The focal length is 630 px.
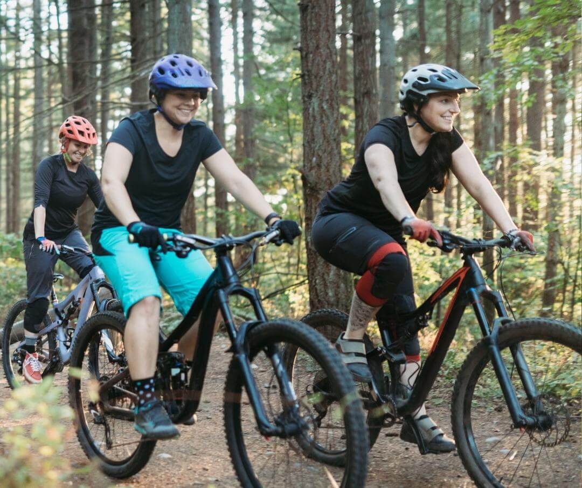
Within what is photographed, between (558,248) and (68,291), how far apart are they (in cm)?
966

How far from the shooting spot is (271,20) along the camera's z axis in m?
24.0

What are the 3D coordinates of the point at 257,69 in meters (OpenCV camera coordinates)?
(-0.81, -4.27, 15.43)

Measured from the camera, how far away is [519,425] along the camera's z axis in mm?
3178

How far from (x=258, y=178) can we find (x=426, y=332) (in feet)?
28.4

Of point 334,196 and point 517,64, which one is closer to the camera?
point 334,196

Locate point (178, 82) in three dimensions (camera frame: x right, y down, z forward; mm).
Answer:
(-639, -918, 3586)

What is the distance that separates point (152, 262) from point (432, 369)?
5.91ft

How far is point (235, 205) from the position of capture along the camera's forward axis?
54.5 ft

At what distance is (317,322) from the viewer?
15.1ft

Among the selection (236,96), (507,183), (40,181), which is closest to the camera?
(40,181)

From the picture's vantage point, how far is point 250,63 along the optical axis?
21.8 meters

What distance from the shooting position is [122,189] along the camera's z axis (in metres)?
3.50

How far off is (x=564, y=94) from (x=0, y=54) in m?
32.6

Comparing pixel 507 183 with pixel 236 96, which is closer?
pixel 507 183

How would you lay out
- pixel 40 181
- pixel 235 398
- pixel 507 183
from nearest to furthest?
pixel 235 398
pixel 40 181
pixel 507 183

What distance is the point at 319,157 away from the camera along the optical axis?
6715 mm

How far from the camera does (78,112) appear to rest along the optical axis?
12000 mm

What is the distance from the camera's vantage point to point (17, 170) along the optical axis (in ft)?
93.4

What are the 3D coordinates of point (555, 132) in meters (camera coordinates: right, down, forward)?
(4.51, -1.91, 10.79)

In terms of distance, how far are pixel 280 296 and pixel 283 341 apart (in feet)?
24.9

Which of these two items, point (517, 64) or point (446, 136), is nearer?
point (446, 136)

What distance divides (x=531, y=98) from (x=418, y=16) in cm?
930
